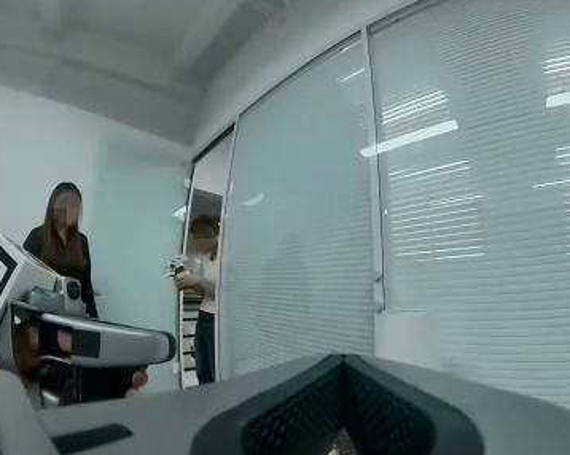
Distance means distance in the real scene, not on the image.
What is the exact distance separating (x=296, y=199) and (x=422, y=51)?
785mm

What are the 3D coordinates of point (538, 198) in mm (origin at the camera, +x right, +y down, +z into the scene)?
(593, -81, 373)

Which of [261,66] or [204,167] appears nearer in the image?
[261,66]

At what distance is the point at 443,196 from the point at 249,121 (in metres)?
1.351

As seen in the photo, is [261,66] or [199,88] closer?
[261,66]

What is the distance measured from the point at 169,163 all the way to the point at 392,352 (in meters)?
2.455

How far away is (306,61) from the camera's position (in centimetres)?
118.6

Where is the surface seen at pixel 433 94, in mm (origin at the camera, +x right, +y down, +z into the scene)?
(468, -453, 637)

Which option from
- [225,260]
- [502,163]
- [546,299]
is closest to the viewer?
[546,299]

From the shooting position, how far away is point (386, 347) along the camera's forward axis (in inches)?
16.20

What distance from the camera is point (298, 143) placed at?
1.115 meters

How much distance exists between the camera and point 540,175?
37.3 centimetres

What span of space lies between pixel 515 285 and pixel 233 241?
1.302m

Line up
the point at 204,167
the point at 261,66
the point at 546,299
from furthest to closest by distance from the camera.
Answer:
1. the point at 204,167
2. the point at 261,66
3. the point at 546,299

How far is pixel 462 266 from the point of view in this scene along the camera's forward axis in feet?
1.649

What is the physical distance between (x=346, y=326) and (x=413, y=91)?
857 mm

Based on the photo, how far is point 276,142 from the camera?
4.137 ft

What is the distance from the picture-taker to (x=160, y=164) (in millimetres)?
2228

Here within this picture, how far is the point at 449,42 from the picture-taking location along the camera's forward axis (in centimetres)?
60.9

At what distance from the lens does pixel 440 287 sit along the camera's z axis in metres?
0.538

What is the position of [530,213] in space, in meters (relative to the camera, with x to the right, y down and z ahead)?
(0.574, -0.041, 0.385)

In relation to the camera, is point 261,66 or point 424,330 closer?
point 424,330

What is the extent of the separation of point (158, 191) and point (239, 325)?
156.6 centimetres
